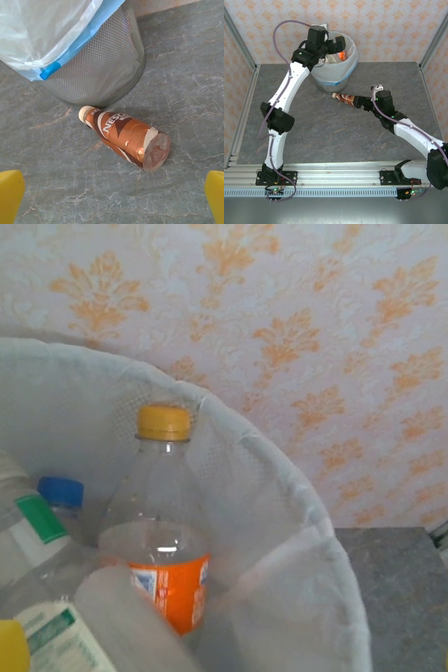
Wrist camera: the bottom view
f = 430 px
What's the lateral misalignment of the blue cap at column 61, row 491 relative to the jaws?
For the blue cap at column 61, row 491: 116 mm left.
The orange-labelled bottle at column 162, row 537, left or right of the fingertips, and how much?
That's 43 mm left.
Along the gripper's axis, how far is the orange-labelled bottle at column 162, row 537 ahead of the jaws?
136 mm forward.
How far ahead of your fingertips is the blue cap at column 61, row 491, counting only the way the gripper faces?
Around 177 mm forward.
